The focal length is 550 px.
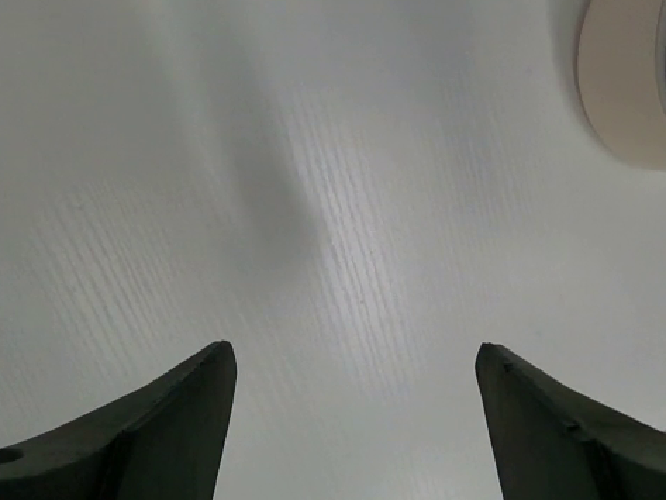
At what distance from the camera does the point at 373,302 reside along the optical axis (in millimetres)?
270

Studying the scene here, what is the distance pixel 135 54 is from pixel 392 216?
129mm

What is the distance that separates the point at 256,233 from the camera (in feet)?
0.832

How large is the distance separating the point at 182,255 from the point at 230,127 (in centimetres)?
6.0

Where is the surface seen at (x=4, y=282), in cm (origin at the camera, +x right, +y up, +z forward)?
(-13.8, -1.4, 23.8)

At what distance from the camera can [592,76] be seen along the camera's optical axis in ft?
0.839

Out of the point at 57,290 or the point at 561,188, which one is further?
the point at 561,188

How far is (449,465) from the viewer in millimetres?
297

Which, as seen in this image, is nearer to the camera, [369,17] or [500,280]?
[369,17]

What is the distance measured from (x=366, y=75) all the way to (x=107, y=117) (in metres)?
0.111

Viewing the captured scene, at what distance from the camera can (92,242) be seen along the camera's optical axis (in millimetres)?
242

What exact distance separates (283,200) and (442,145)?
3.13 inches

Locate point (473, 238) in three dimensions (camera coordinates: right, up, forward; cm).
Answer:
(7.1, 0.5, 27.3)

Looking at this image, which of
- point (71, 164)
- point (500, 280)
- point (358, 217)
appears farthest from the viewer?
point (500, 280)

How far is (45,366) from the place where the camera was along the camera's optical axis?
248 mm

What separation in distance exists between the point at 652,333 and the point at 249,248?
0.771ft

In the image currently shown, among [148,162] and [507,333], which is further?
[507,333]

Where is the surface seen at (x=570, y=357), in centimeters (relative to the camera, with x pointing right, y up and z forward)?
(13.4, -6.0, 29.8)

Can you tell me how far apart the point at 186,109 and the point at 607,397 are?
27.6cm

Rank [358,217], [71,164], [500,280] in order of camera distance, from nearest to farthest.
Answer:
[71,164] < [358,217] < [500,280]

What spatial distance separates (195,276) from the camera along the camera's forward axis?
0.827 ft

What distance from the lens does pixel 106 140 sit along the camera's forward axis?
23.5 cm

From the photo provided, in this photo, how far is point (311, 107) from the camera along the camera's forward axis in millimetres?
248
